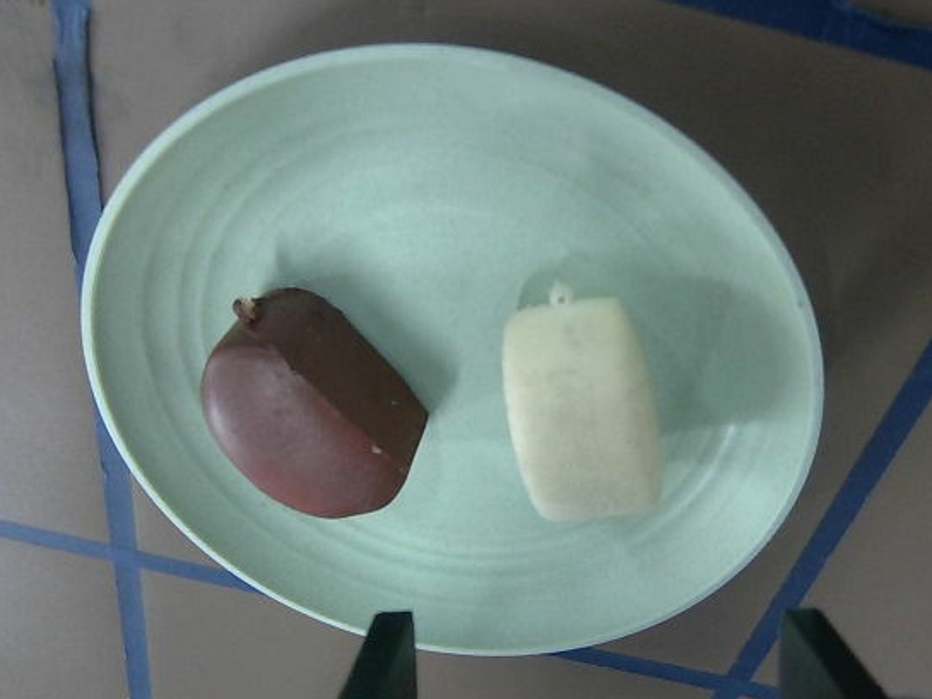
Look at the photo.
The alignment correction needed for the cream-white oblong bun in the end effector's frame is 0.1 cm to the left and 4.5 cm up.
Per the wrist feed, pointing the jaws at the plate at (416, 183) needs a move up.
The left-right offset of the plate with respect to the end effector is 4.2 cm to the left.
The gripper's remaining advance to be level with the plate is 5.4 cm.
